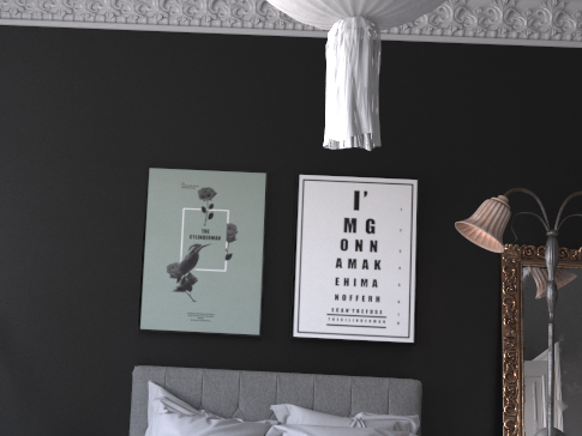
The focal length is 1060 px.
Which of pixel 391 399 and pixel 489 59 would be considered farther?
pixel 489 59

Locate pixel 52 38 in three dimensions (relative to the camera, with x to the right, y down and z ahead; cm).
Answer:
(-159, -119, 702)

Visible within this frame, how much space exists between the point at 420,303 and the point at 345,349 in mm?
566

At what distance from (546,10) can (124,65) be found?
9.12ft

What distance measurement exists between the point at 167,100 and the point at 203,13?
617 mm

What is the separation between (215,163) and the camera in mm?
6950

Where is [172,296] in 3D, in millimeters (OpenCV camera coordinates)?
(-756, 500, 6724)

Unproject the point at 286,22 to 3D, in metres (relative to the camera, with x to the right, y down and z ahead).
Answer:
(-0.04, -1.29, 7.11)

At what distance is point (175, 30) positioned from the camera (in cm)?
708

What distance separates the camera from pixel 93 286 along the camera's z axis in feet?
22.1

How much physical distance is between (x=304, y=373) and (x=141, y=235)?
1370 mm

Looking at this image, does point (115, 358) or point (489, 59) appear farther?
point (489, 59)

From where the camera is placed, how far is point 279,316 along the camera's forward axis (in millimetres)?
6802

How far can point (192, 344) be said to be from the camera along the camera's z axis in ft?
22.1

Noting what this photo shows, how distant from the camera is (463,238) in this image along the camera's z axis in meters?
6.98

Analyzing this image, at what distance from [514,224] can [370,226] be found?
3.05 feet

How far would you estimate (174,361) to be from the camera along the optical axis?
6.70 meters

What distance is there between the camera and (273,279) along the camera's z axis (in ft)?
22.4

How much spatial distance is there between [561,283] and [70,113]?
131 inches

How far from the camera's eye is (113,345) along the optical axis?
6688mm
